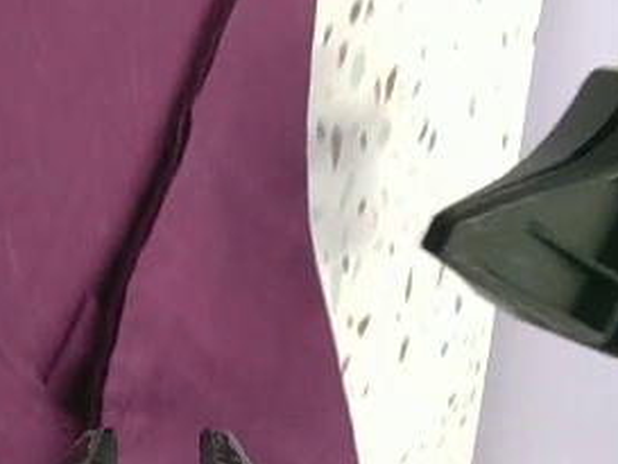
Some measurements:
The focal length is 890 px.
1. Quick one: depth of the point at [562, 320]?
~12.6 in
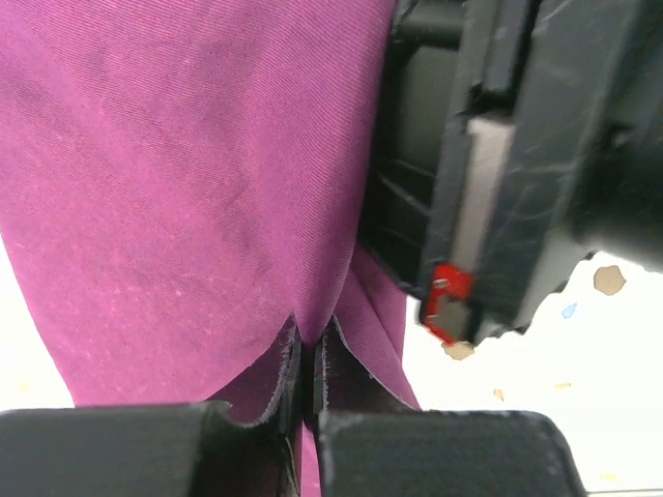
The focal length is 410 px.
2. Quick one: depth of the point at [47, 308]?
~6.8 in
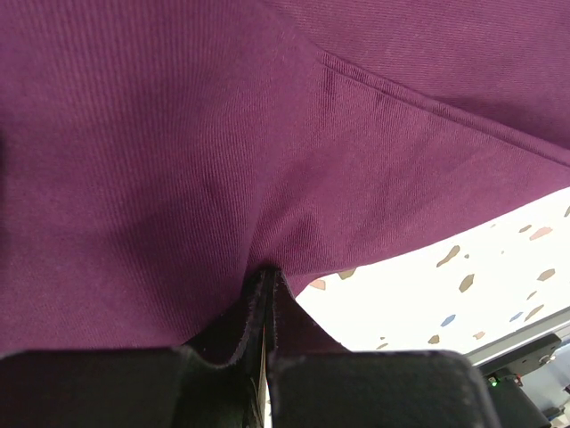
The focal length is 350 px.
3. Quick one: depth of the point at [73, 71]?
~3.2 in
